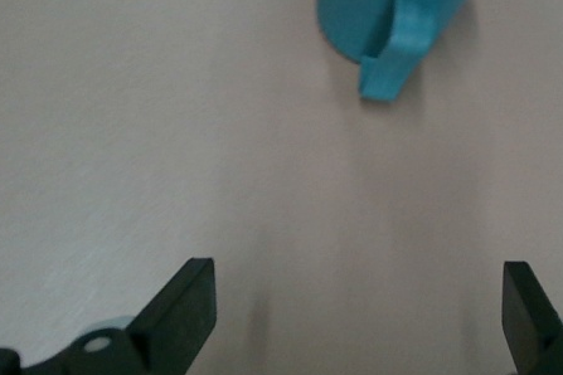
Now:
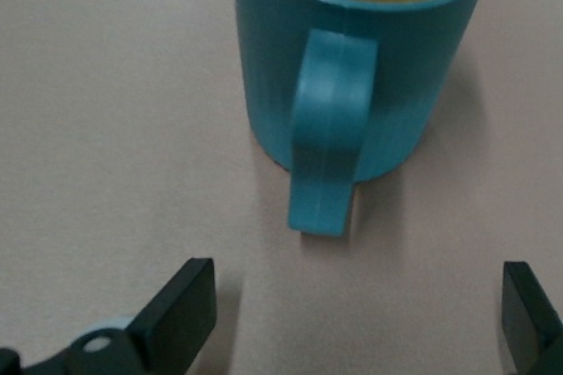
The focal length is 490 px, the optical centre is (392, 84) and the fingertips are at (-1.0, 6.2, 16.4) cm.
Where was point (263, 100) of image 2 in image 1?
[346, 18]
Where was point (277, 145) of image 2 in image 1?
[346, 41]
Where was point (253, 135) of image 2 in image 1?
[321, 28]
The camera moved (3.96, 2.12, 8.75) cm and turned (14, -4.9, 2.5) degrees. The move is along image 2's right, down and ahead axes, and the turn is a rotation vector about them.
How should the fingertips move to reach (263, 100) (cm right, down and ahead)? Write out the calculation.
In image 1: (346, 18)
Lens distortion: small
Corrected for the turn = (346, 18) rotated by (-14, 4.9, -2.5) degrees = (388, 140)
Parallax in x = 388 - 263 = 125 px
Pixels from centre = 388 - 392 = -4 px
Depth = (focal length · move right - pixels from centre · move ahead) / parallax = (490 · 3.96 - (-4) · 8.75) / 125 = (1940.4 - (-35)) / 125 = 1975.4 / 125 = 15.8 cm
Right of the camera = (x - centre x) · depth / focal length = (263 - 392) · 15.8 / 490 = -4.2 cm
Down from the camera = (y - centre y) · depth / focal length = (100 - 84) · 15.8 / 490 = 0.5 cm
Offset = (right, down, depth) - fingertips = (-4.2, 0.5, 15.8) - (-1.0, 6.2, 16.4) = (-3.2, -5.7, -0.6) cm
If I closed now, would that point be between the fingertips? no
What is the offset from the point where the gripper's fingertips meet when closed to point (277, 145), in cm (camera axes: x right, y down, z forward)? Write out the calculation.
In image 1: (346, 41)
Lens distortion: small
Corrected for the turn = (346, 41) rotated by (-14, 4.9, -2.5) degrees = (389, 163)
Parallax in x = 389 - 277 = 112 px
Pixels from centre = 389 - 392 = -3 px
Depth = (focal length · move right - pixels from centre · move ahead) / parallax = (490 · 3.96 - (-3) · 8.75) / 112 = (1940.4 - (-26.25)) / 112 = 1966.65 / 112 = 17.6 cm
Right of the camera = (x - centre x) · depth / focal length = (277 - 392) · 17.6 / 490 = -4.1 cm
Down from the camera = (y - centre y) · depth / focal length = (145 - 84) · 17.6 / 490 = 2.2 cm
Offset = (right, down, depth) - fingertips = (-4.1, 2.2, 17.6) - (-1.0, 6.2, 16.4) = (-3.1, -4.0, 1.2) cm
If I closed now, would that point be between the fingertips? no
